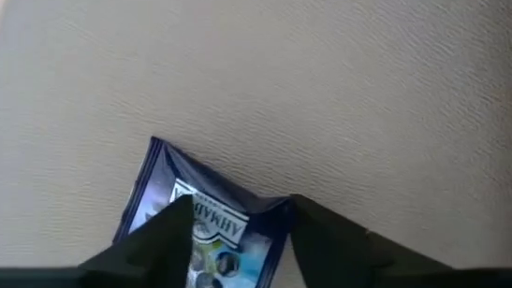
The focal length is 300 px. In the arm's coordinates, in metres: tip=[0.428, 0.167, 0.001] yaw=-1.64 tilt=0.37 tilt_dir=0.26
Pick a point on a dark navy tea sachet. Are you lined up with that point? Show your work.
Dark navy tea sachet: pixel (212, 231)
Spot straight below the gripper: (243, 209)
Error right in the picture ≈ -0.009 m
Error up in the picture ≈ -0.005 m
Picture right, in the arm's axes = (cos(yaw), sin(yaw)) = (cos(-1.64), sin(-1.64)) = (-0.069, -0.998)
Picture up, in the arm's axes = (-sin(yaw), cos(yaw)) = (0.998, -0.069)
Move = error right × picture right + error up × picture up = -0.009 × (-0.069, -0.998) + (-0.005) × (0.998, -0.069) = (-0.004, 0.009) m
Target = tip + move = (0.428, 0.167) + (-0.004, 0.009) = (0.424, 0.176) m
Length of the move = √((-0.004)² + 0.009²) = 0.010 m
Lined up (within 0.02 m)? 0.010 < 0.02, so yes
